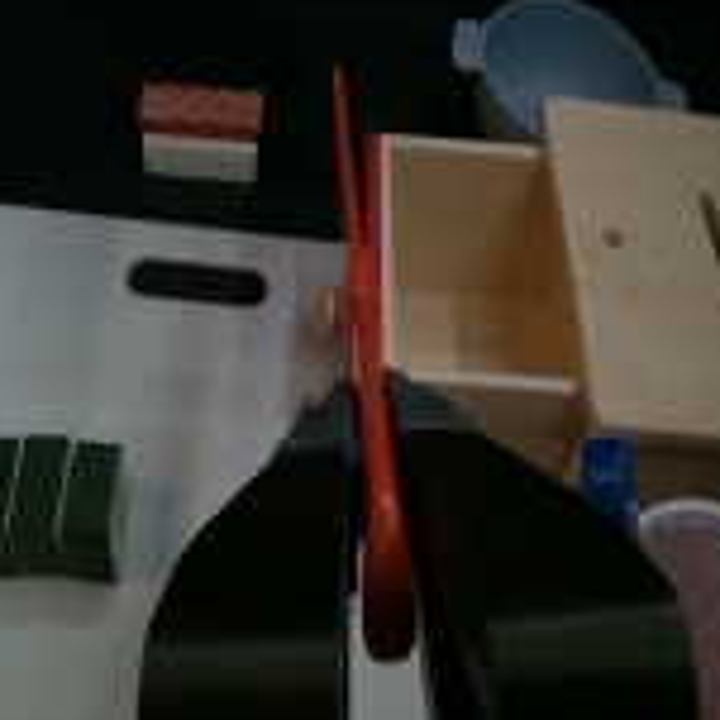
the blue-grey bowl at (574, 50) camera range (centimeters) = 51
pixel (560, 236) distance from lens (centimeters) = 33
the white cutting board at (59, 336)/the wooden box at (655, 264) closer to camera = wooden box
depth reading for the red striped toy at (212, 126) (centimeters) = 44
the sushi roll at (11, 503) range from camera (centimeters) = 31
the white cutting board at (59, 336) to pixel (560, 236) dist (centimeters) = 26
